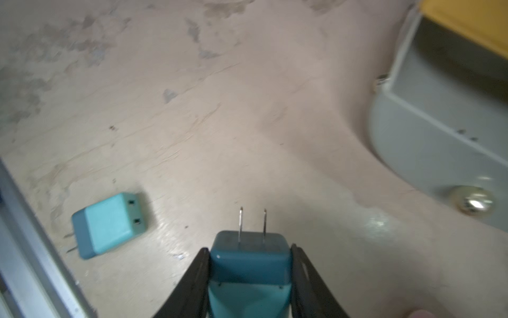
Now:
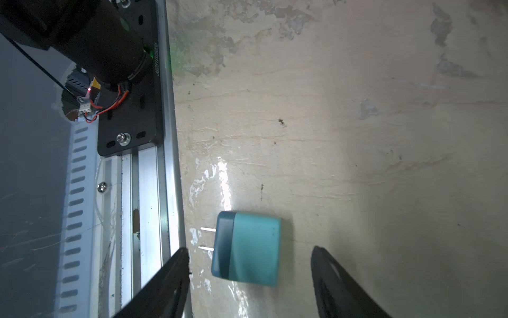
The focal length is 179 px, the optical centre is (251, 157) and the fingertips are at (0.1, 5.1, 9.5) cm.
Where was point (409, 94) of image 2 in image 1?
[189, 76]
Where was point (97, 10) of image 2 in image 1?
out of view
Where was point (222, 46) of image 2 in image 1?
[34, 88]
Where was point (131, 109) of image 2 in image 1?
out of view
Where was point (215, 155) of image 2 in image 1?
[64, 179]
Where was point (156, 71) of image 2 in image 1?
out of view
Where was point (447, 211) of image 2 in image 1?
[227, 134]
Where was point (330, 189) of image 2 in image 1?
[162, 156]
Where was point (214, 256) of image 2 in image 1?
[79, 246]
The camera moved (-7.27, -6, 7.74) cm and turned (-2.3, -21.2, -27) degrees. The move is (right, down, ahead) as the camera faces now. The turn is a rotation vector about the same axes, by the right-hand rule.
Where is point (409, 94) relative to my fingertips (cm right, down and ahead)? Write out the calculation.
Same point in image 1: (189, 76)
Lens distortion: small
With the camera's turn undone = (189, 76) rotated by (2.3, 21.2, 27) degrees = (299, 65)
Disparity in x = 299 - 409 = -110 px
Pixels from centre = 299 - 251 = 48 px
Depth = (focal length × move right - pixels from centre × move ahead) / disparity = (179 × (-7.27) - 48 × 7.74) / (-110) = (-1301.33 - 371.52) / (-110) = -1672.85 / (-110) = 15.2 cm
Right of the camera ≈ 13.6 cm
Down from the camera ≈ -5.0 cm
Offset = (right, down, depth) - fingertips = (13.6, -5.0, 15.2) - (0.1, 5.1, 9.5) = (13.5, -10.1, 5.7) cm
Is that point where the fingertips would close? no
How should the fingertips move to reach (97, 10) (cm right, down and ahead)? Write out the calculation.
Same point in image 1: out of view, so can't triangulate
Depth by eye ≈ 14.9 cm
Right of the camera ≈ -12.8 cm
Down from the camera ≈ -11.4 cm
Offset = (right, down, depth) - fingertips = (-12.8, -11.4, 14.9) - (0.1, 5.1, 9.5) = (-12.9, -16.5, 5.4) cm
Is that point where the fingertips would close? no
